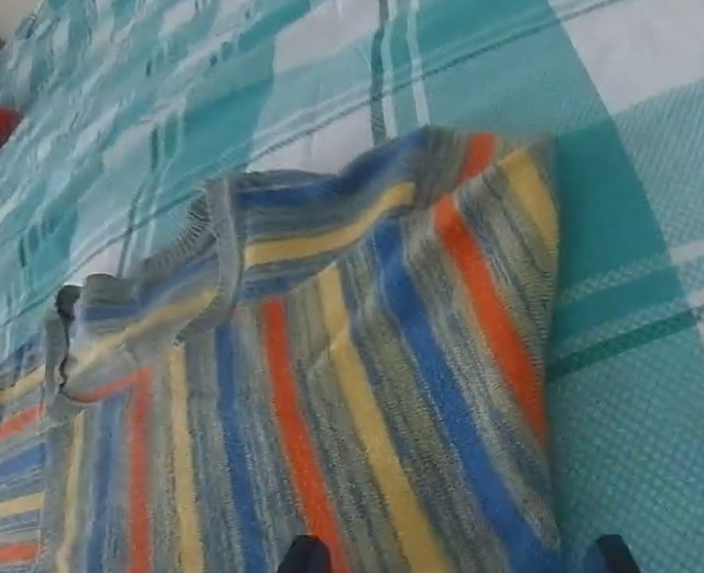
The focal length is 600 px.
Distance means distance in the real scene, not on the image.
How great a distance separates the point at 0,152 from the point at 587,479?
1.37 metres

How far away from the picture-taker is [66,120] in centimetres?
82.4

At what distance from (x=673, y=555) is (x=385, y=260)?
130 mm

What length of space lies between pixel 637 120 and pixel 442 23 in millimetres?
150

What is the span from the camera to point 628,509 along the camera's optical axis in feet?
0.41

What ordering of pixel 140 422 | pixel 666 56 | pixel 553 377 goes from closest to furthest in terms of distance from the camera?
pixel 553 377 → pixel 666 56 → pixel 140 422

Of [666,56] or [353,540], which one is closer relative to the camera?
[353,540]

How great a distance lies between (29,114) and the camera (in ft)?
3.85

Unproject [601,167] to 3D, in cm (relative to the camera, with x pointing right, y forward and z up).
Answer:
(8.1, 18.6, 4.2)

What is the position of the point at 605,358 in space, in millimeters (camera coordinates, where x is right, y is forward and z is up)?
(67, 149, -18)

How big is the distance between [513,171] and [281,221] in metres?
0.10

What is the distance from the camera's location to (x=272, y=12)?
0.51 meters

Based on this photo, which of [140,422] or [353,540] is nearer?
[353,540]

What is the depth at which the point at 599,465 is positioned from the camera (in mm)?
135

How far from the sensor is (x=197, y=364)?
23.7cm

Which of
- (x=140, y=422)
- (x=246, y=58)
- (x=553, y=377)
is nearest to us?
(x=553, y=377)

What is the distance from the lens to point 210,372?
229mm

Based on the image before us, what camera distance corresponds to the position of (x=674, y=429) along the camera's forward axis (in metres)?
0.13

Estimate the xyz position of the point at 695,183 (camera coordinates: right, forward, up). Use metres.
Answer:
(0.103, 0.161, 0.036)

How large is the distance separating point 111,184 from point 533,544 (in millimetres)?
384

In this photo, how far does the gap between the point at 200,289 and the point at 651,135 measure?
19.1cm

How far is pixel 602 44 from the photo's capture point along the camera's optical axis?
0.728ft

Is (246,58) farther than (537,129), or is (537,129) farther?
(246,58)
